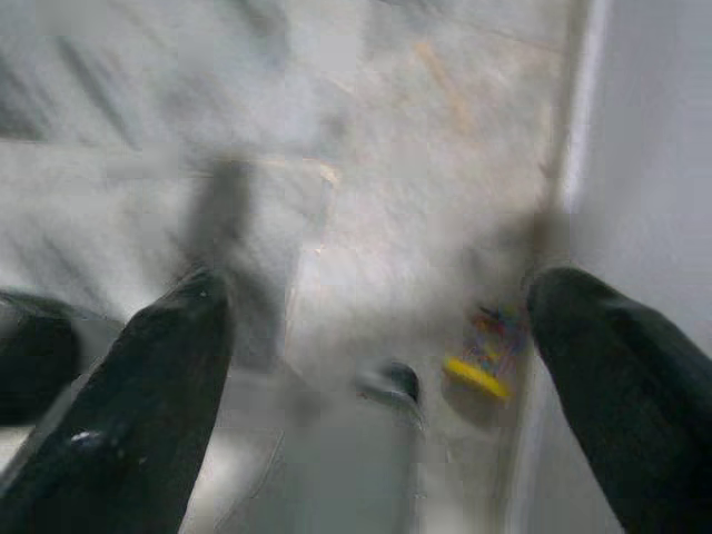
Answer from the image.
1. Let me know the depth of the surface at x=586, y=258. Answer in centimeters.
48.3
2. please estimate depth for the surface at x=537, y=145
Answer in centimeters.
63.7
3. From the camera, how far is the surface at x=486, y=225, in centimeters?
63.4
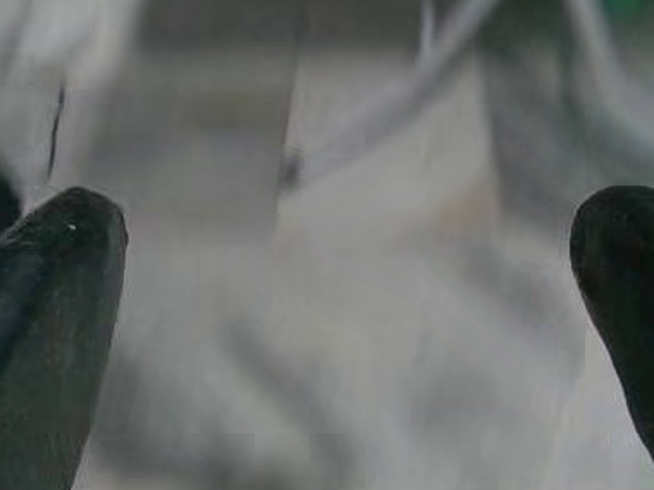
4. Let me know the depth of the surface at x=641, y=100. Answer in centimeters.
96.3
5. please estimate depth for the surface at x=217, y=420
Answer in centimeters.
77.2
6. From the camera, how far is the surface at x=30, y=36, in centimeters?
111.9
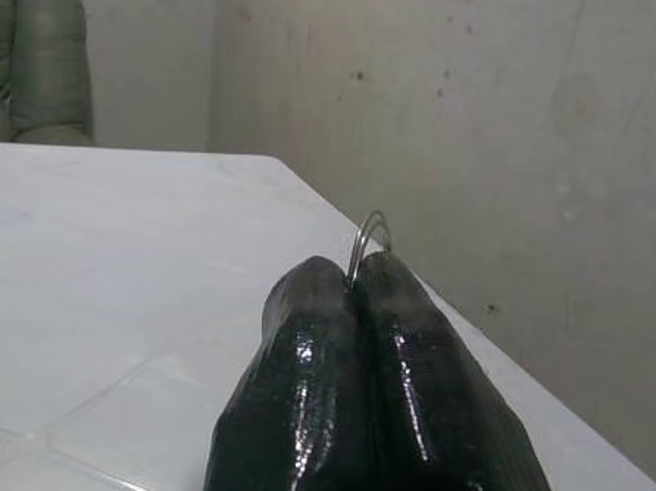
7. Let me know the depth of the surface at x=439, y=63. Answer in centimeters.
76.4
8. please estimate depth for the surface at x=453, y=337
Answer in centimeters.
7.5
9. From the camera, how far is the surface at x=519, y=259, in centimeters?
62.3
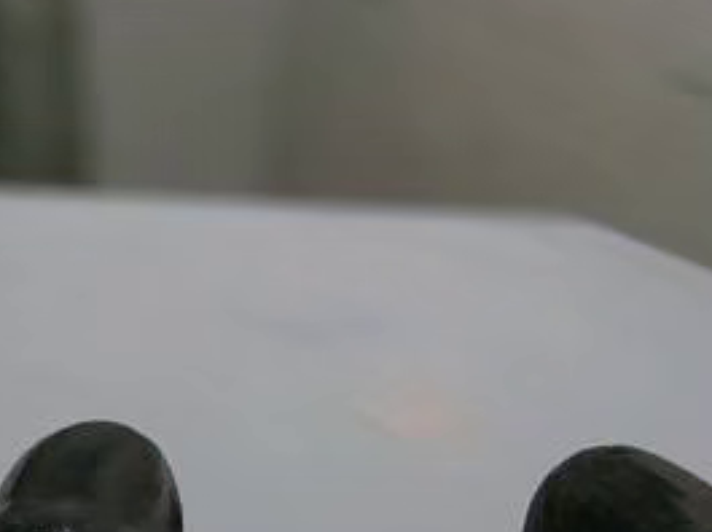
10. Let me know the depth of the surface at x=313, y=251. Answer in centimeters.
72.9
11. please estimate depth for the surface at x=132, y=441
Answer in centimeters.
9.3
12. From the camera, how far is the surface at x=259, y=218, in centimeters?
77.9
